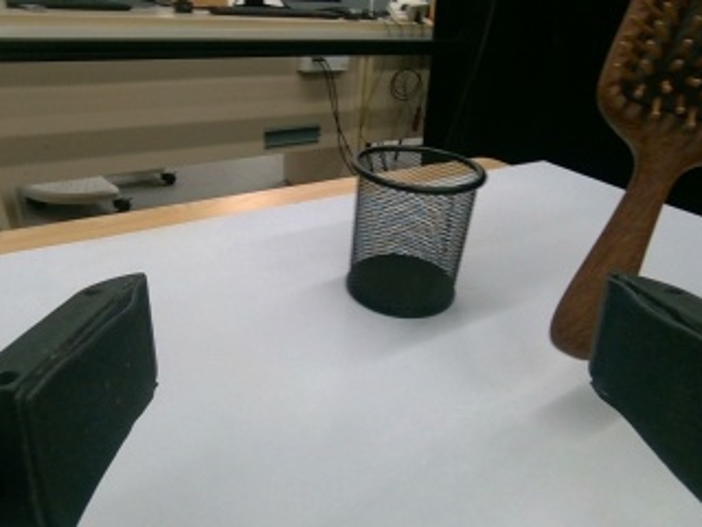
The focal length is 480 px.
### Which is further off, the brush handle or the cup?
The cup

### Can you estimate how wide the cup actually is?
7.5cm

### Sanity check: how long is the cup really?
12.5cm

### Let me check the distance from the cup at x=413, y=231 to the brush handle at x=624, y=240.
11.5cm

